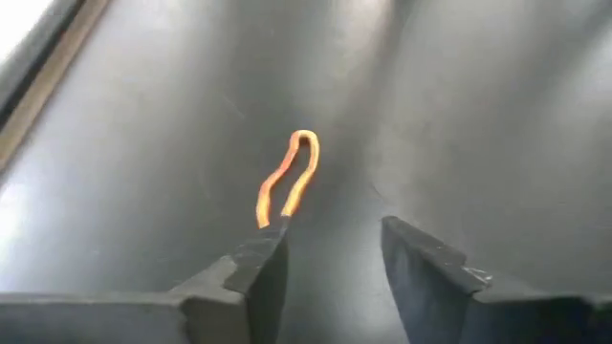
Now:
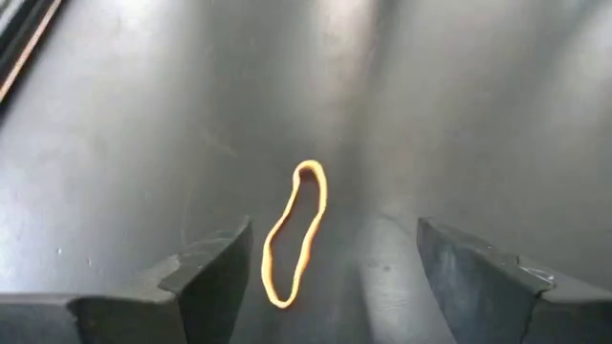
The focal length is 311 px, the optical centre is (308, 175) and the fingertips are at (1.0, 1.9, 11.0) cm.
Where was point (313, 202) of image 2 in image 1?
[305, 162]
